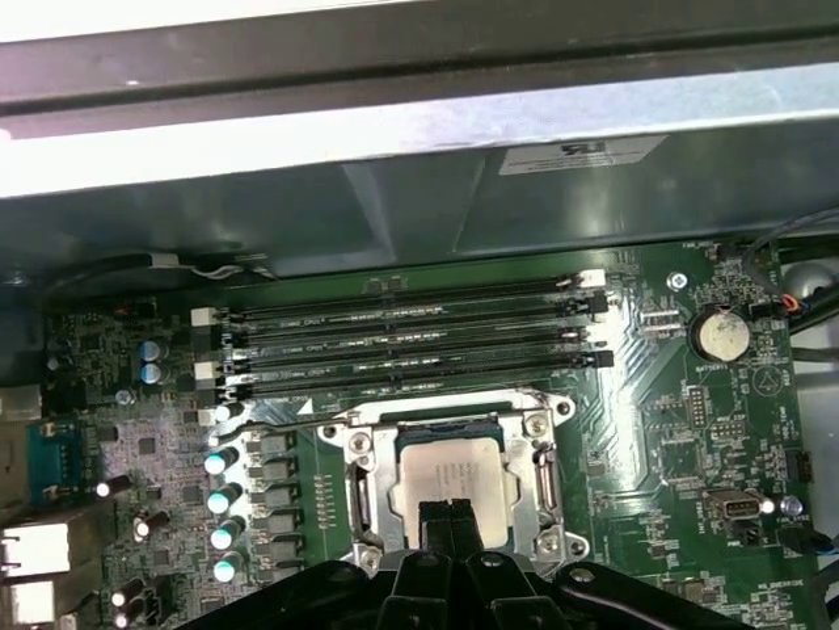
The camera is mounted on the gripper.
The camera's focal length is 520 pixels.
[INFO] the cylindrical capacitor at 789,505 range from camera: 20.6 cm.
